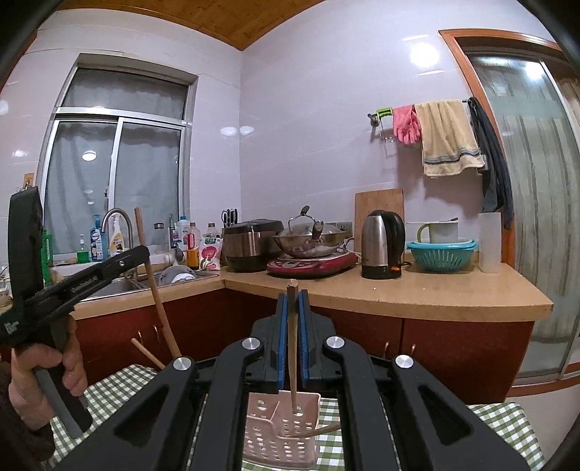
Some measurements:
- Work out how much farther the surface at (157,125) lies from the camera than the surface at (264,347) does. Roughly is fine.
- 1157 mm.
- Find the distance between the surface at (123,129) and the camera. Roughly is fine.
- 1070 mm.
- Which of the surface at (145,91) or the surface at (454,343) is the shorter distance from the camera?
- The surface at (454,343).
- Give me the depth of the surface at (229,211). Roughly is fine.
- 1235 mm.
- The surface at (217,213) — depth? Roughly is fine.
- 1533 mm.
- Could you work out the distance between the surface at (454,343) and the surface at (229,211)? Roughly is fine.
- 1207 mm.
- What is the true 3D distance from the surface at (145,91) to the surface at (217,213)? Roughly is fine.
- 1232 mm.
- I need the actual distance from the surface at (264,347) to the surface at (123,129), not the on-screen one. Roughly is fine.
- 1757 mm.
